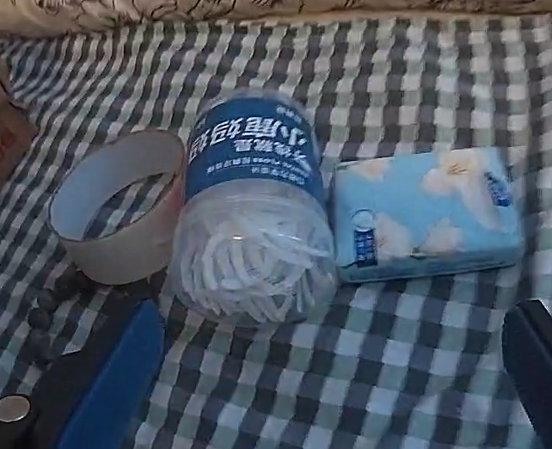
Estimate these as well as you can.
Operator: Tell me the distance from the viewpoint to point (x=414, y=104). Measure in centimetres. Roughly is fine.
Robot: About 26 centimetres.
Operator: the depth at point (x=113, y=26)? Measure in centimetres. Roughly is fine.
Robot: About 39 centimetres.
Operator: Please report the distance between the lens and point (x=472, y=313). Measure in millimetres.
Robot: About 196 millimetres.
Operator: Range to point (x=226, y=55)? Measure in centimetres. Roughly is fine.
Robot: About 33 centimetres.
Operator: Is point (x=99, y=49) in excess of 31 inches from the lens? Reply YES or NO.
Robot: NO.
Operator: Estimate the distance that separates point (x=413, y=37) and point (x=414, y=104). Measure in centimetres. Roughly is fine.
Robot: About 5 centimetres.
